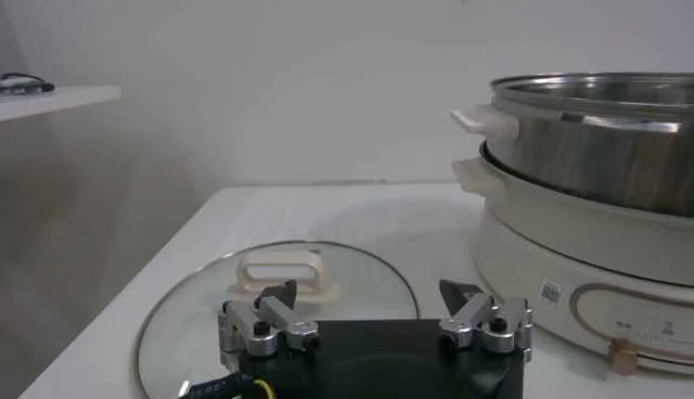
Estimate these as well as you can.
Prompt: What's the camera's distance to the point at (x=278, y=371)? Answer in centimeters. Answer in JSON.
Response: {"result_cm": 14.1}

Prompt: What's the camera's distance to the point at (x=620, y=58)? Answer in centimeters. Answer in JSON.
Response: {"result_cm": 61.7}

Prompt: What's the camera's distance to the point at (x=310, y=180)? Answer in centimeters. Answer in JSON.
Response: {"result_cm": 73.2}

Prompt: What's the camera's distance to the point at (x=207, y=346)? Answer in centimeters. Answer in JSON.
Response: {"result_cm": 34.3}

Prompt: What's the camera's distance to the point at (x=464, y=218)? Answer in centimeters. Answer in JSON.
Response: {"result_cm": 57.4}

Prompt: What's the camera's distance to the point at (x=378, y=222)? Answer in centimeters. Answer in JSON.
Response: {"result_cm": 57.2}

